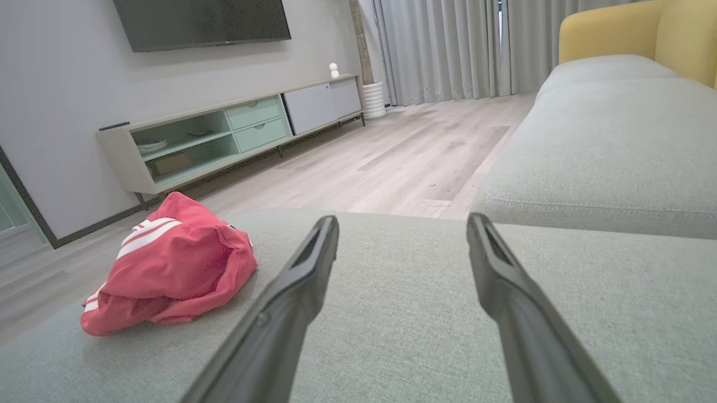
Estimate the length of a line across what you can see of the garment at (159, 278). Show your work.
Real size ≈ 9.7 cm
Endpoints: (118, 252), (209, 310)
Size in pixels = √((209 - 118)² + (310 - 252)²) = 108 px
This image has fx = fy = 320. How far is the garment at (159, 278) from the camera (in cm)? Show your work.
Distance = focal length × real size / size in pixels = 320 × 9.7 / 108 = 28.7 cm
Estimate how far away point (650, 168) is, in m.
0.483
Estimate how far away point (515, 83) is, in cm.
325.1
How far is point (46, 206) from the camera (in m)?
1.480
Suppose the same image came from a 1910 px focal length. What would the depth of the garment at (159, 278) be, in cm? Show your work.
Distance = focal length × real size / size in pixels = 1910 × 9.7 / 108 = 171.5 cm
